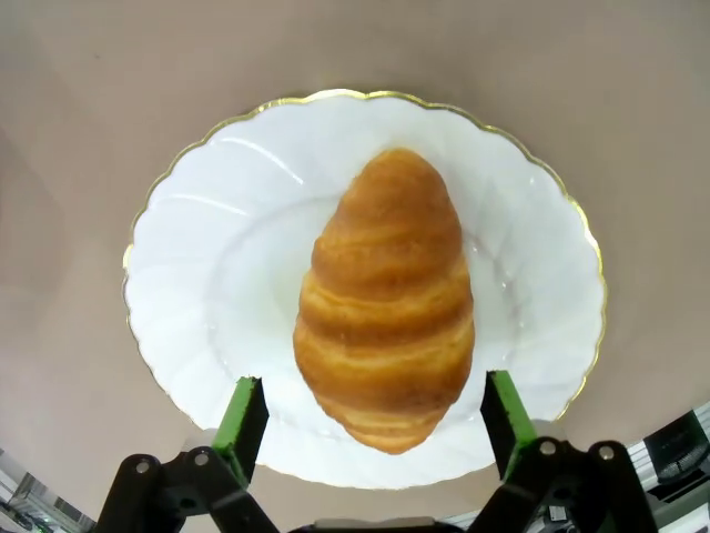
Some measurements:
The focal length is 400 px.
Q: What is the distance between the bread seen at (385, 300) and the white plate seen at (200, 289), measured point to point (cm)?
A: ~8.9 centimeters
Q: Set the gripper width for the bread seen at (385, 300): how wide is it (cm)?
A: Roughly 6.2 centimeters.
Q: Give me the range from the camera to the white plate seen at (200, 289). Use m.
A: 0.167 meters or so.
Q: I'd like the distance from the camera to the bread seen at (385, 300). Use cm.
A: The depth is 12.2 centimeters.
